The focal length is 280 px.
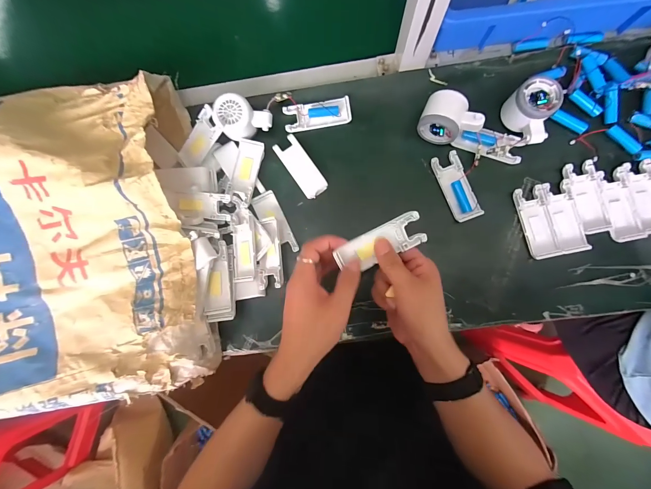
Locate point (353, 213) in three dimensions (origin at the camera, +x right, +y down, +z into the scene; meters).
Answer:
(0.044, -0.049, 0.437)

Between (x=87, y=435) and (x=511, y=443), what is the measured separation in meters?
1.519

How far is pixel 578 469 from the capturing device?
1150 mm

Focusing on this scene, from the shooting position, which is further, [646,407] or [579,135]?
[646,407]

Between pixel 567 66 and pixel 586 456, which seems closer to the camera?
pixel 567 66

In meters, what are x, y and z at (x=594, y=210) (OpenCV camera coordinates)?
(0.398, -0.051, 0.413)

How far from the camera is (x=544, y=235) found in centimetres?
41.0

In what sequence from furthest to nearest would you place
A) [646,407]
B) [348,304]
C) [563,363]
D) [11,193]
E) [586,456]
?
[586,456] → [563,363] → [646,407] → [11,193] → [348,304]

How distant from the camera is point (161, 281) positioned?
39.2 centimetres

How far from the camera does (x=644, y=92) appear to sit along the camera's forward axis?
0.418 m

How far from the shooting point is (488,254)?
417mm

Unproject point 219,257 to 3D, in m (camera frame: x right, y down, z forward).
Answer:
(-0.157, 0.020, 0.416)

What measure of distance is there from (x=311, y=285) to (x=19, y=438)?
127.1cm

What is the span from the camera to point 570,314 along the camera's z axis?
40.3 cm

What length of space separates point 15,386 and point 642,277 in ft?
2.996

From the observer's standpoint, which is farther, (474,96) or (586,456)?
(586,456)

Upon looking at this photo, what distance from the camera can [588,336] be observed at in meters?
0.577

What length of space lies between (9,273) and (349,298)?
19.57 inches

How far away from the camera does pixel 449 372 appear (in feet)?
0.975

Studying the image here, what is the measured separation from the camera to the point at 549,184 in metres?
0.414

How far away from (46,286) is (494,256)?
65.8 cm

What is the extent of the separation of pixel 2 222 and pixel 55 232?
0.074 metres

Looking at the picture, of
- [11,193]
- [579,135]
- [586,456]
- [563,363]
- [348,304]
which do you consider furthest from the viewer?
[586,456]
